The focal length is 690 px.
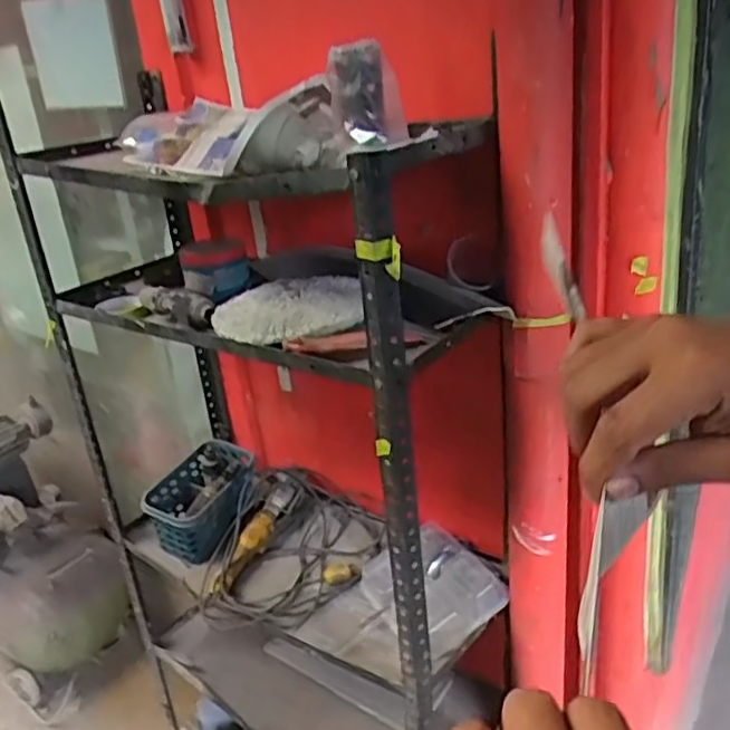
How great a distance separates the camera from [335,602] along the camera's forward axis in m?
1.146

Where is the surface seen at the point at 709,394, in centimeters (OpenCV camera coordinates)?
(15.7, 1.3, 31.6)

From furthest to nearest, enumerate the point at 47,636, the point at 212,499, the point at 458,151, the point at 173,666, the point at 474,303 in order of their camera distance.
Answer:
the point at 47,636 → the point at 173,666 → the point at 212,499 → the point at 474,303 → the point at 458,151

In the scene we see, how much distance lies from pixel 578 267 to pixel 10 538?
4.653 feet

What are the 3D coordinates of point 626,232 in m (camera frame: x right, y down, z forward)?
(0.287, -0.145, 0.761)

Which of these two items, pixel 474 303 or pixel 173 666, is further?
pixel 173 666

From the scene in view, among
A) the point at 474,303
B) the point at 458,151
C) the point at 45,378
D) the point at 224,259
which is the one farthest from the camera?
the point at 45,378

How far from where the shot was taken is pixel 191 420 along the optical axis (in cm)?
163.4

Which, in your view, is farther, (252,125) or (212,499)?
(212,499)

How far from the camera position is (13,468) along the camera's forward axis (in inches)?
63.57

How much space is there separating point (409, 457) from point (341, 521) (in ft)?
1.824

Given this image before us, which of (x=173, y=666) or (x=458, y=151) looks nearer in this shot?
(x=458, y=151)

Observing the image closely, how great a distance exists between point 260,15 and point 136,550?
990 millimetres

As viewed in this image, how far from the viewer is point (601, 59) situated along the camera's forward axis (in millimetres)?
508

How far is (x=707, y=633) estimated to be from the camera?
6.035ft

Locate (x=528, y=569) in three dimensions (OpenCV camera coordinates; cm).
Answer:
(23.9, 30.0, 101.6)

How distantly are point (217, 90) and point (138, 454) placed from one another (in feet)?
3.444

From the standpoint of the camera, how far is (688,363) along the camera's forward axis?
0.319m

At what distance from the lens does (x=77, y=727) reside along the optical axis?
68.81 inches

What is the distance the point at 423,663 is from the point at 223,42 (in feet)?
3.006

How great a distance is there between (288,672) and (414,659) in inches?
22.38

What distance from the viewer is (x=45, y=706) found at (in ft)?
6.000

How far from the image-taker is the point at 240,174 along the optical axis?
73.2 centimetres
